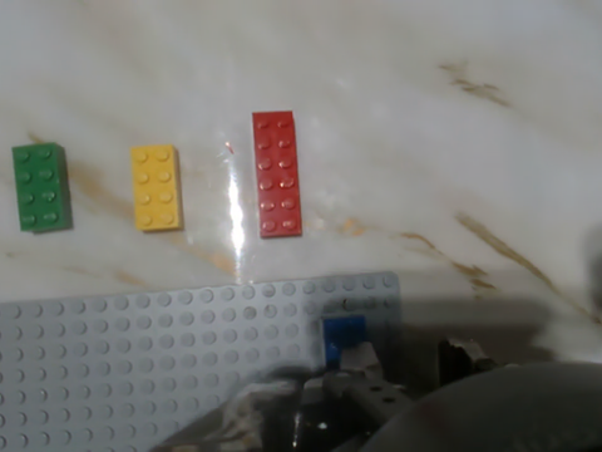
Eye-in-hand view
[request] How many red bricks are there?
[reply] There is one red brick.
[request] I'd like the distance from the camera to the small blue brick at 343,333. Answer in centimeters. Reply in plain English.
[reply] Roughly 20 cm from the viewpoint.
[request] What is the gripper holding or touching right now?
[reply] A blue brick
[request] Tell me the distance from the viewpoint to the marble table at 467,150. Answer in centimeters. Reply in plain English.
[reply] Maybe 23 cm.
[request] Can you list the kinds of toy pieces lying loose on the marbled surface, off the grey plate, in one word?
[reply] Bricks
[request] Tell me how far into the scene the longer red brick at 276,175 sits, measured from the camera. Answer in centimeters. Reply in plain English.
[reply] 22 cm.
